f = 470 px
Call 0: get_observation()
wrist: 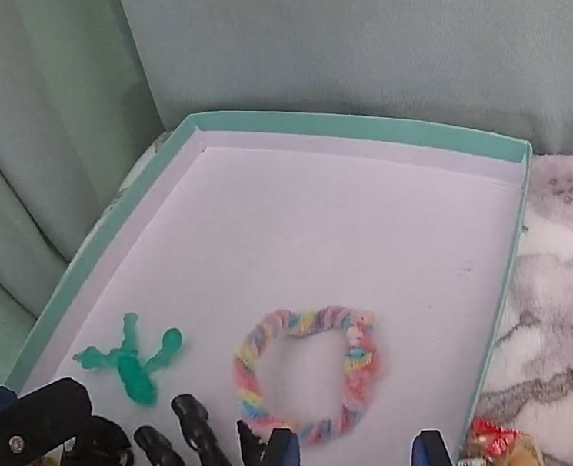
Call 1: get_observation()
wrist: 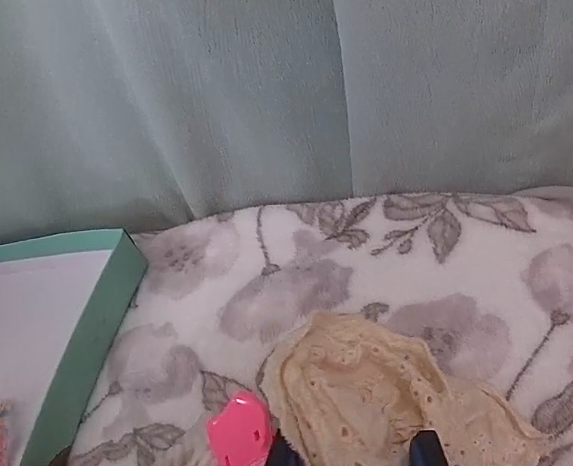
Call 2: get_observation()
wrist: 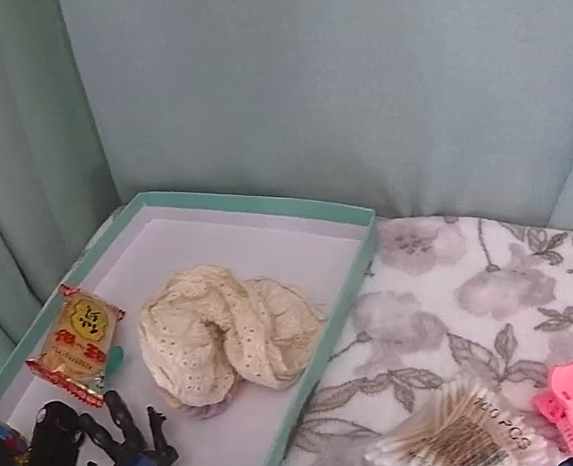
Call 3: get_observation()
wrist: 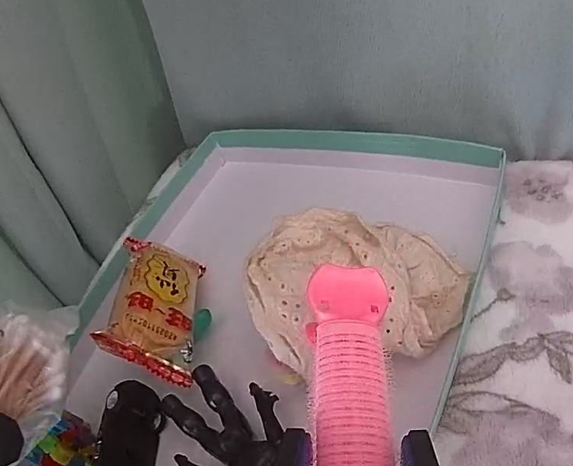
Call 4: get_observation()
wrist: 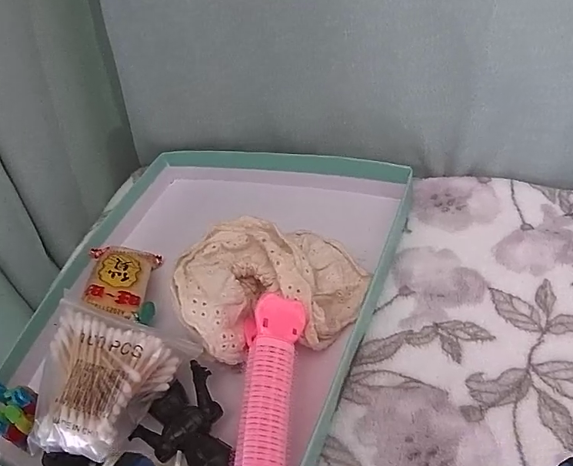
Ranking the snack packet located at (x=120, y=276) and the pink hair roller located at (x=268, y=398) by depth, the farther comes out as the snack packet.
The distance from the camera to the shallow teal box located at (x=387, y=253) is 28.6 cm.
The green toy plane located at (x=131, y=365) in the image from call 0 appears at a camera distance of 22.5 cm.
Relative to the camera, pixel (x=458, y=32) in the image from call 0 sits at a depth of 21.6 cm.
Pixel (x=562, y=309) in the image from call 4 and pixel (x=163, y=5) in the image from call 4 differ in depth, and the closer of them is pixel (x=562, y=309) in the image from call 4.
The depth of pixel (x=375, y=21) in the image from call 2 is 25.9 cm.
